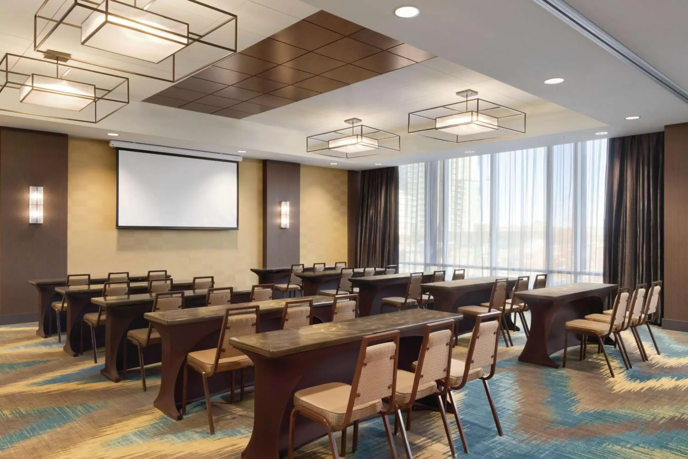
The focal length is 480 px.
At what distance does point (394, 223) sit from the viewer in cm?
1155

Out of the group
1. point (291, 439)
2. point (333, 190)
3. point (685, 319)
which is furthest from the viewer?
point (333, 190)

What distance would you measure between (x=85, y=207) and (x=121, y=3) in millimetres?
6331

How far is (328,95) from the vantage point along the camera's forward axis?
24.1ft

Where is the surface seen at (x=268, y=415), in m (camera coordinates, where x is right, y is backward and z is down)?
(-0.44, -2.82, 1.08)

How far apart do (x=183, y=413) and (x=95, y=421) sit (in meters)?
0.63

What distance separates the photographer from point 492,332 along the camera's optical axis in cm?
324

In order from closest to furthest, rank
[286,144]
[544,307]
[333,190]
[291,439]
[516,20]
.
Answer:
1. [291,439]
2. [516,20]
3. [544,307]
4. [286,144]
5. [333,190]

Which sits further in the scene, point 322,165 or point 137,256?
point 322,165

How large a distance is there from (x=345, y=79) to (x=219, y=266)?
17.7 ft

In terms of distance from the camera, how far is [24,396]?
417 centimetres

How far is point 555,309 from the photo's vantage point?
5215 millimetres

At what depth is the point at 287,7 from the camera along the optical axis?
442cm

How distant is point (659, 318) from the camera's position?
7.42 metres

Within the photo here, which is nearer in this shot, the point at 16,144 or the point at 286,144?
the point at 16,144

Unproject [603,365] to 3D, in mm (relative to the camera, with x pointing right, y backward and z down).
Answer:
(2812, -5223, 1466)

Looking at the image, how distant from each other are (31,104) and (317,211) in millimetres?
6648

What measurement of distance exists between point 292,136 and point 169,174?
8.40 ft

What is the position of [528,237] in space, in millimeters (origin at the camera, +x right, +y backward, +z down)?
(3546, -9250, 160)

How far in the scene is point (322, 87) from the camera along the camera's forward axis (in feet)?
22.6

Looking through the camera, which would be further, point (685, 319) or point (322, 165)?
point (322, 165)

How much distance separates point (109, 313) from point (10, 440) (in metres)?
1.43

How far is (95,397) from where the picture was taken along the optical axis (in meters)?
4.16
